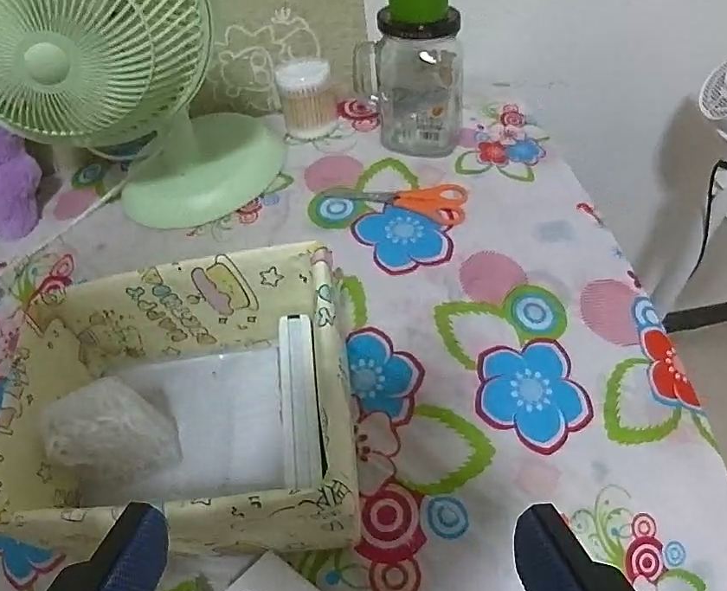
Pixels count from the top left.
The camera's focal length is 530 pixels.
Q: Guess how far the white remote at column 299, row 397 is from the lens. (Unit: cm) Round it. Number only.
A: 30
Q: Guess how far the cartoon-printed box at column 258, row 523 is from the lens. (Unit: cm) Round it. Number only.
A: 22
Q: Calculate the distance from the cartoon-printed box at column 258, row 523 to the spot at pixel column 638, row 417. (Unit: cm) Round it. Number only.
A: 26
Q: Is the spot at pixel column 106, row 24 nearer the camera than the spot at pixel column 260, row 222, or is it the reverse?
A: spot at pixel column 106, row 24
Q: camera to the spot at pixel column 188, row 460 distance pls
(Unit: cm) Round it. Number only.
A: 32
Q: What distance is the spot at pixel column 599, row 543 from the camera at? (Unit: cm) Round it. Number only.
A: 27
